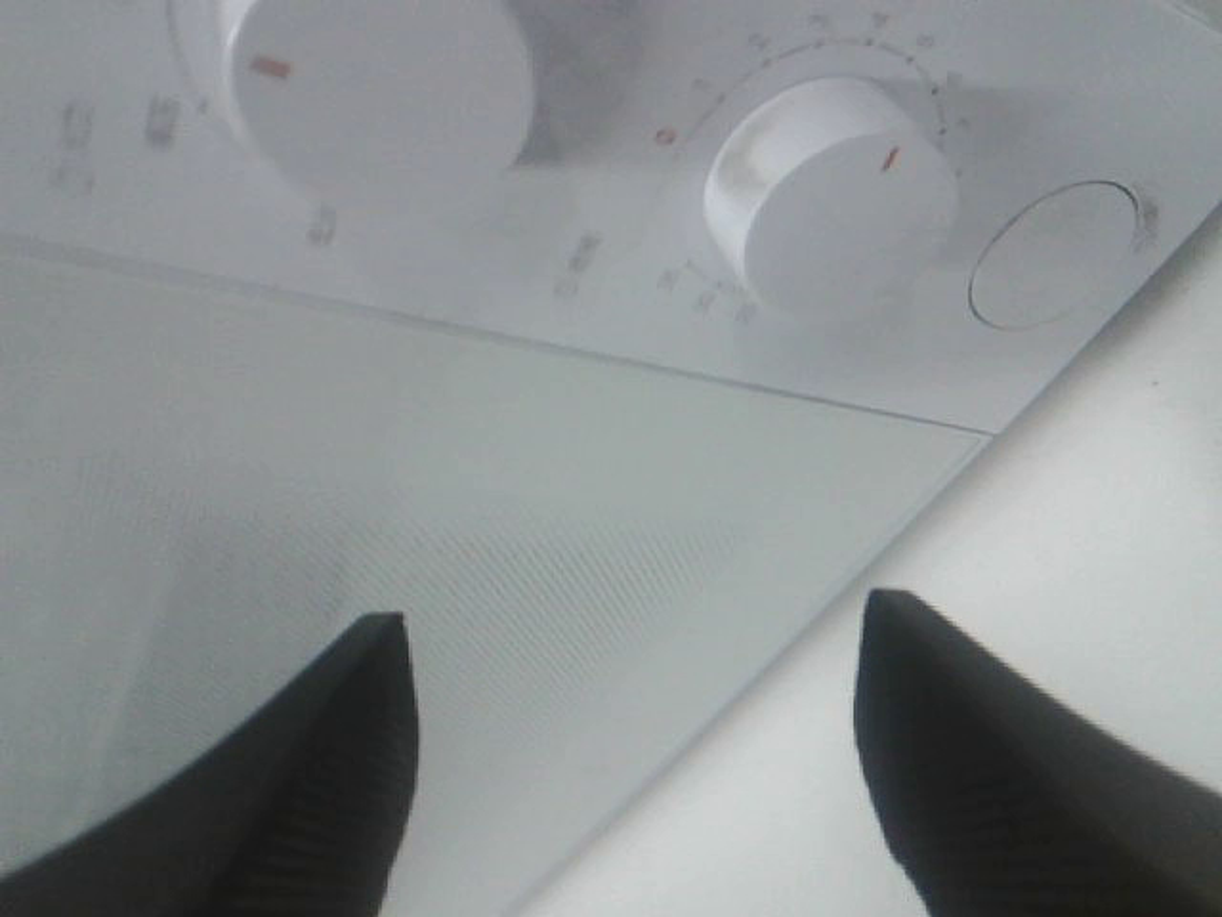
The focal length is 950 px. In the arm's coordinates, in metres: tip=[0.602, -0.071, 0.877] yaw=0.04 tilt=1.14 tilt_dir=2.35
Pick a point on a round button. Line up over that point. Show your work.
Round button: pixel (1060, 251)
Where the gripper would land: (1170, 718)
Offset right in the image: about 0.019 m (as if seen from straight overhead; perspective puts the point's pixel left of the landing spot)
Offset up in the image: about 0.084 m
Image right, in the arm's axes = (cos(yaw), sin(yaw)) = (cos(0.04), sin(0.04)) = (0.999, 0.040)
Image up, in the arm's axes = (-sin(yaw), cos(yaw)) = (-0.040, 0.999)
Move = offset right * image right + offset up * image up = 0.019 * (0.999, 0.040) + 0.084 * (-0.040, 0.999) = (0.016, 0.085) m
New position = tip + move = (0.602, -0.071) + (0.016, 0.085) = (0.618, 0.014) m
Length of the move = sqrt(0.016^2 + 0.085^2) = 0.086 m
Lined up already (within 0.02 m)? 0.086 >= 0.02, so no
